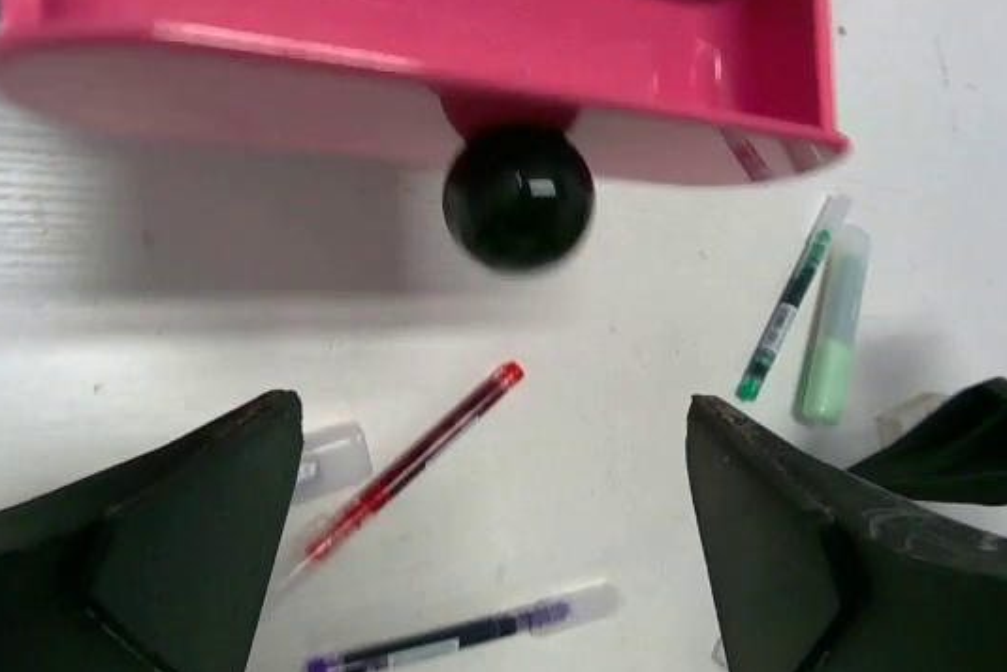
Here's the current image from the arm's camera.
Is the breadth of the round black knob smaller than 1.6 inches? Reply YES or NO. YES
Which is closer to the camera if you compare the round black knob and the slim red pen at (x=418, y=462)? the round black knob
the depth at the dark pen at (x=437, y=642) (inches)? 11.6 inches
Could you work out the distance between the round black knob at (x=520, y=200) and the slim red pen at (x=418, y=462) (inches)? 7.1 inches
